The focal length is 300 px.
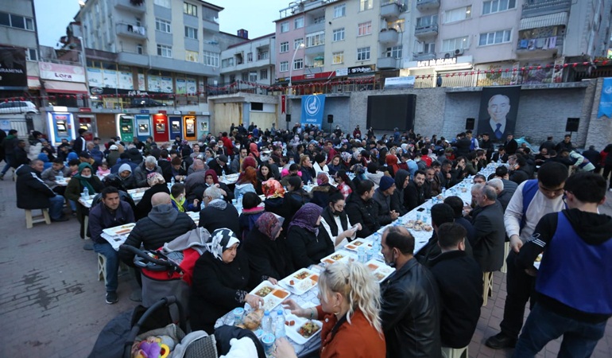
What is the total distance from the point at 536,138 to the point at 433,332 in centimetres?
2081

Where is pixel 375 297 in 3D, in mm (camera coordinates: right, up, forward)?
(523, -893, 2234)

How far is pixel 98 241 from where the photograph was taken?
5.02 m

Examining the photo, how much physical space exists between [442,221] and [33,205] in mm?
9564

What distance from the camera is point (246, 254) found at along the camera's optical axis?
12.7 ft

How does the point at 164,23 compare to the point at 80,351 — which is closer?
the point at 80,351

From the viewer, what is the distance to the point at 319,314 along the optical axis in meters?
2.87

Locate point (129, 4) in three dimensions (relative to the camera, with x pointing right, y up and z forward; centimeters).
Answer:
(-1987, 1960, 3341)

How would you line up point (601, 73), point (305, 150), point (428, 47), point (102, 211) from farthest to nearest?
point (428, 47) → point (601, 73) → point (305, 150) → point (102, 211)

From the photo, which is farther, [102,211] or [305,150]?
[305,150]

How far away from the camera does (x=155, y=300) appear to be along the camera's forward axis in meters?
3.53

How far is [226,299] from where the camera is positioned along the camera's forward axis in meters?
3.19

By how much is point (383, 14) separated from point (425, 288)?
32549mm

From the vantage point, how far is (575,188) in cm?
257

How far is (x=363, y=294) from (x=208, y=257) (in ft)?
6.26

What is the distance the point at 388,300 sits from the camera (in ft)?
8.01

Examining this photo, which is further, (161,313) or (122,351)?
(161,313)

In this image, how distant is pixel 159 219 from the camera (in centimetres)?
424

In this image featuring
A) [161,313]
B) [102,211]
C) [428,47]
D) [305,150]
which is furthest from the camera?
[428,47]

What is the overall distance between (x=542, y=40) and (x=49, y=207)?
97.4 ft

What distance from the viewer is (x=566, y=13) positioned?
2069cm

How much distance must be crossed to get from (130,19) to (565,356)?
4397 centimetres

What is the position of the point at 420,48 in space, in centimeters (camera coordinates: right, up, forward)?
(1116, 1272, 2909)
